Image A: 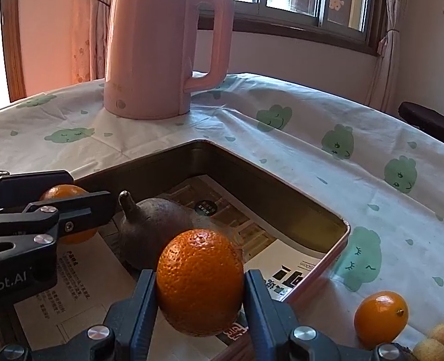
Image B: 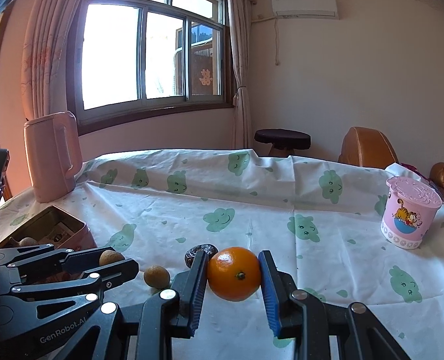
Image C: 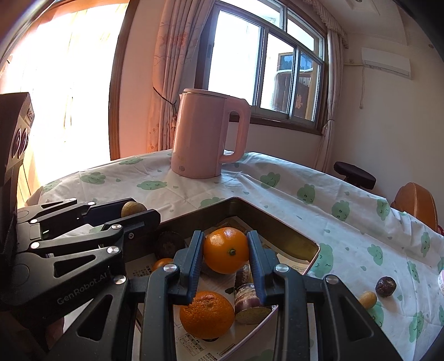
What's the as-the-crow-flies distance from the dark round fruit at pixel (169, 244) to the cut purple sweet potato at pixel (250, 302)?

around 10.8 cm

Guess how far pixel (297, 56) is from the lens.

around 129.5 cm

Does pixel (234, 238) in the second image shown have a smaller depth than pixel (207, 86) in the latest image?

yep

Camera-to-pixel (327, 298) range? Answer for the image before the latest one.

around 14.8 cm

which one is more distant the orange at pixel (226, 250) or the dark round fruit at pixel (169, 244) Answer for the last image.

the dark round fruit

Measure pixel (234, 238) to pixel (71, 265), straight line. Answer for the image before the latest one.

around 19.1 cm

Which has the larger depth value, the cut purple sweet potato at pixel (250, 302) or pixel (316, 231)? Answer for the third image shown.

pixel (316, 231)

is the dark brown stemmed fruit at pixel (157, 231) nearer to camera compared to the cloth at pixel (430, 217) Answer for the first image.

yep

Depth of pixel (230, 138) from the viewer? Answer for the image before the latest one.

around 238.3 cm

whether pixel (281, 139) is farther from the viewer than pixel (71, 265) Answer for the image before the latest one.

yep

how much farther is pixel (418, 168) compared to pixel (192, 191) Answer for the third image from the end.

around 4.9 cm

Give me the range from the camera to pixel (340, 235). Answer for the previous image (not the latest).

around 24.0 cm

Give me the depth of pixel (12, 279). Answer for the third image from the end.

around 6.8 cm

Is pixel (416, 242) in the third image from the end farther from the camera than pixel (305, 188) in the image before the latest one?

nope

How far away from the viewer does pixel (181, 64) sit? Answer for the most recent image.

around 73.9 cm

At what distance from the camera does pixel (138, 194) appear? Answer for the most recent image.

around 31.6 cm

